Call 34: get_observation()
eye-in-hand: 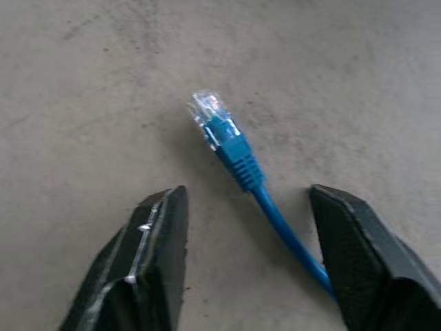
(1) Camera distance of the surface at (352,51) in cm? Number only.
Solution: 12.2
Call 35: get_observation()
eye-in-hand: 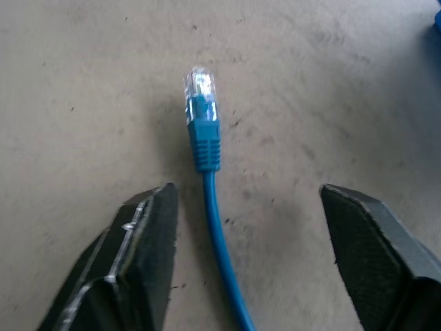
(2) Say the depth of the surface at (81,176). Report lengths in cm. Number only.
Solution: 11.1
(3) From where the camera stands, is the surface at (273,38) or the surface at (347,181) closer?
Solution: surface at (347,181)
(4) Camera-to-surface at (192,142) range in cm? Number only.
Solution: 10.6
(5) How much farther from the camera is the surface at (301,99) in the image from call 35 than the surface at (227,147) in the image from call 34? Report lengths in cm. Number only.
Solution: 3.5
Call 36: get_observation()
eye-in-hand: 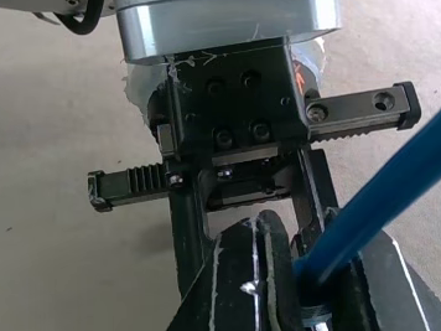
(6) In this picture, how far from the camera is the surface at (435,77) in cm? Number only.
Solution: 23.3
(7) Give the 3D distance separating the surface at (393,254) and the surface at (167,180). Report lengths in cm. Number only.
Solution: 8.4
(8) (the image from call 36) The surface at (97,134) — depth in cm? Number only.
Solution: 23.7
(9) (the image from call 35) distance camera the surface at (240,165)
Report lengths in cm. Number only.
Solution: 11.8
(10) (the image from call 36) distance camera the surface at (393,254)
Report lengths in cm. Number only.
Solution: 7.1
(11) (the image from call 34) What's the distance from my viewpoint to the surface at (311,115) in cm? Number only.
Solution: 11.5
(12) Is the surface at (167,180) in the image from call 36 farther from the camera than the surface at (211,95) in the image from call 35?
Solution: Yes
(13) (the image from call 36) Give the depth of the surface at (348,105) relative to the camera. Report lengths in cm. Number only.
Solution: 14.2
